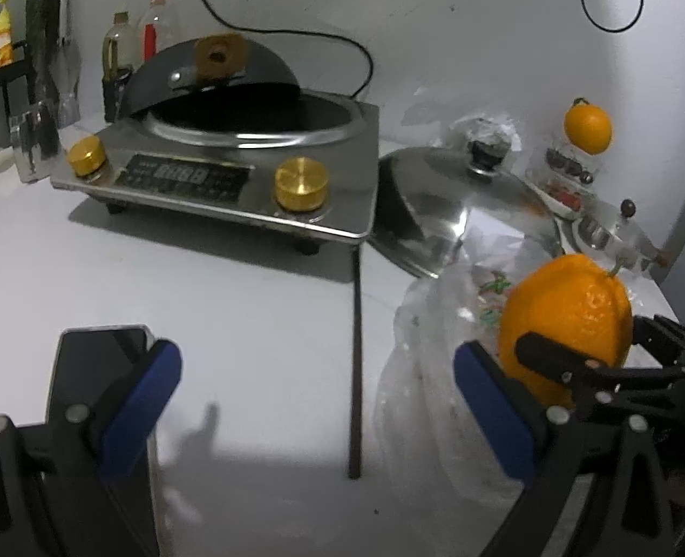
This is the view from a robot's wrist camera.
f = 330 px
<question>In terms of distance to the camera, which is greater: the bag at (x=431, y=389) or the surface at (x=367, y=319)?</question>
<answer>The surface at (x=367, y=319).</answer>
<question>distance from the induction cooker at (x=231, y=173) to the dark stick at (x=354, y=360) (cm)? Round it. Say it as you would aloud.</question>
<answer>Eighteen centimetres.</answer>
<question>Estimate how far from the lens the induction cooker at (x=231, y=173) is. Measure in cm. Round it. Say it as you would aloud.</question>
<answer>Twenty-five centimetres.</answer>
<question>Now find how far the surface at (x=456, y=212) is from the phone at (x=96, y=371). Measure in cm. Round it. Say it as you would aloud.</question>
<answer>Thirty-three centimetres.</answer>
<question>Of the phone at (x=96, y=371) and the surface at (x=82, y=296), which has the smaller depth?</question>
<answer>The phone at (x=96, y=371).</answer>
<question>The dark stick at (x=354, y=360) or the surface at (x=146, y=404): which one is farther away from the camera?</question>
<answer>The dark stick at (x=354, y=360).</answer>
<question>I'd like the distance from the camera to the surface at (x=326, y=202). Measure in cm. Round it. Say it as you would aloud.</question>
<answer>Twenty-four centimetres.</answer>
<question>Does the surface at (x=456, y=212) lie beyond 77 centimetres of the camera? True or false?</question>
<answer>False.</answer>
